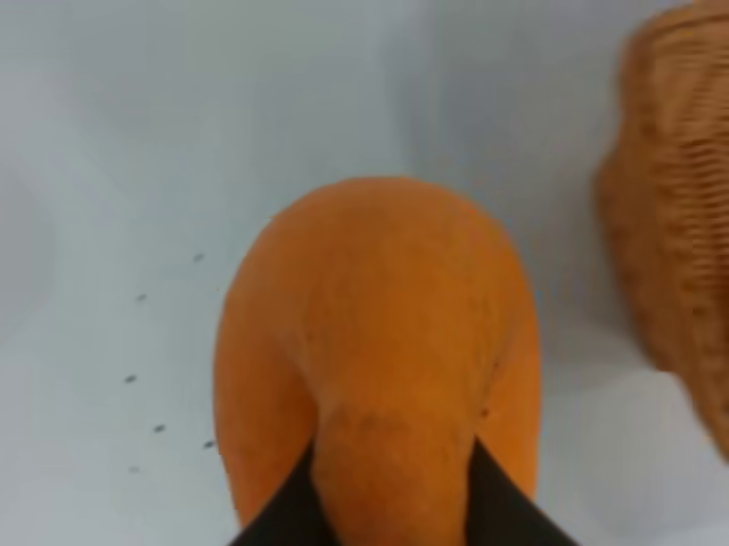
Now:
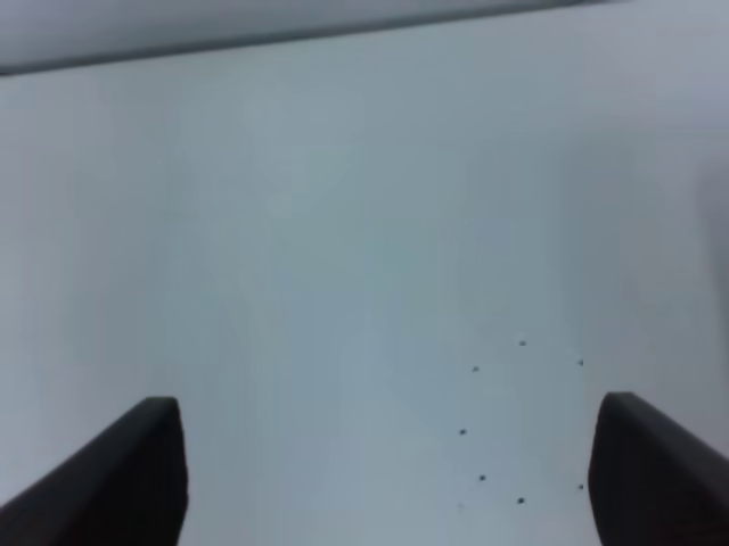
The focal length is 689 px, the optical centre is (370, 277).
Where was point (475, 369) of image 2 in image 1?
[134, 304]
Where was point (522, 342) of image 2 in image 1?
[189, 262]
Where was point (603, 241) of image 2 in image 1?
[271, 126]
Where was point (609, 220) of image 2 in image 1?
[276, 99]
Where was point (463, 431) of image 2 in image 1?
[129, 383]
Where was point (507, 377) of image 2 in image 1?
[175, 307]
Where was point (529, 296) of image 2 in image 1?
[191, 204]
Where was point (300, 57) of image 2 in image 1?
out of view
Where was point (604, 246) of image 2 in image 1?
[273, 132]
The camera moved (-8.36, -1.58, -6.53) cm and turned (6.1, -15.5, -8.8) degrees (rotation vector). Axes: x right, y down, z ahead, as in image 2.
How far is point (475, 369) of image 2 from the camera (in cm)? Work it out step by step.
Same point in image 1: (134, 304)
Lens distortion: small
Corrected for the turn = (134, 304) rotated by (-6.1, 15.5, 8.8) degrees = (321, 354)
Disparity in x = 321 − 475 = -154 px
Pixels from centre = 321 − 370 = -49 px
Depth = (focal length × move right − pixels from centre × move ahead) / disparity = (689 × (-8.36) − (-49) × (-6.53)) / (-154) = (-5760.04 − 319.97) / (-154) = -6080.01 / (-154) = 39.5 cm
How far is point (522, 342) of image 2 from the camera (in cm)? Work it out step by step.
Same point in image 1: (189, 262)
Lens distortion: small
Corrected for the turn = (189, 262) rotated by (-6.1, 15.5, 8.8) degrees = (377, 322)
Disparity in x = 377 − 522 = -145 px
Pixels from centre = 377 − 370 = 7 px
Depth = (focal length × move right − pixels from centre × move ahead) / disparity = (689 × (-8.36) − 7 × (-6.53)) / (-145) = (-5760.04 − (-45.71)) / (-145) = -5714.33 / (-145) = 39.4 cm
